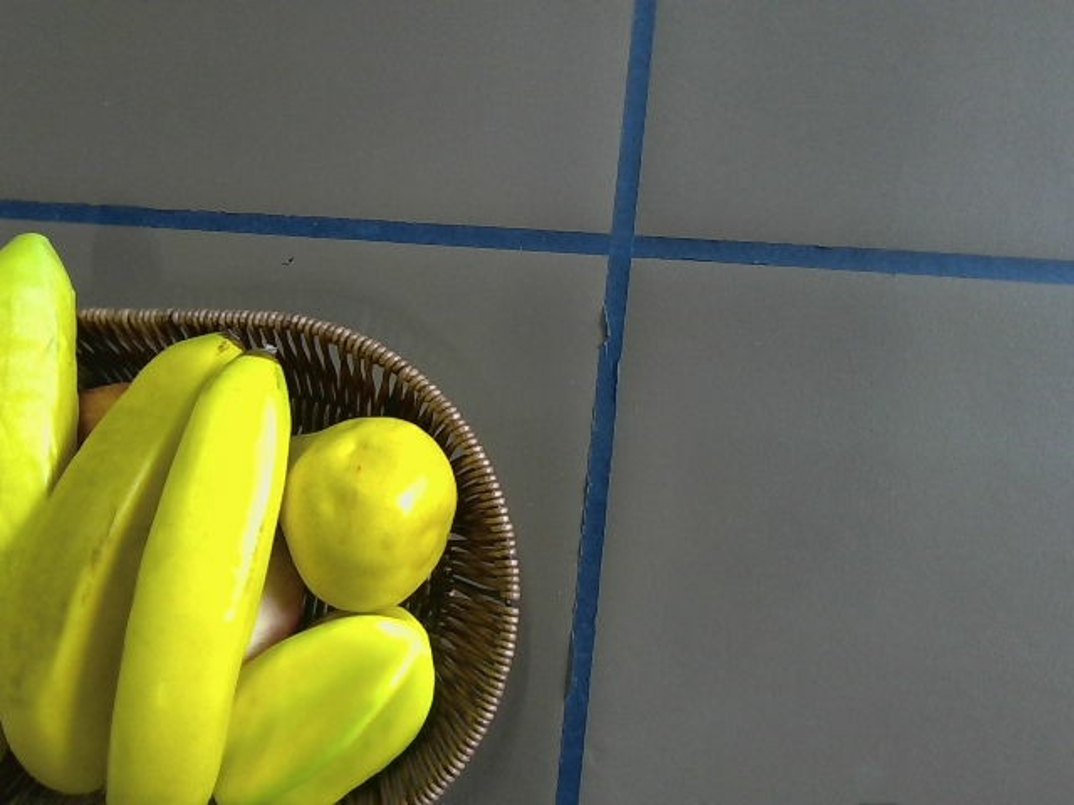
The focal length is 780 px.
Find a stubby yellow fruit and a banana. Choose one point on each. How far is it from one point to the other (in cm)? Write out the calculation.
Stubby yellow fruit: pixel (366, 512), depth ≈ 28.0 cm
Banana: pixel (213, 524), depth ≈ 26.5 cm
Gap across the image ≈ 4.9 cm
Depth gap = 28.0 - 26.5 = 1.5 cm
Total distance = √(gap across the image² + depth gap²) = √(4.9² + 1.5²) = 5.1 cm
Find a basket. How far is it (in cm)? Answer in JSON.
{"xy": [341, 373], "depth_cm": 34.3}
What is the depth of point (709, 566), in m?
0.342
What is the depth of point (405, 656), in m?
0.295
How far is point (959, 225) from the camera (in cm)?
33.2
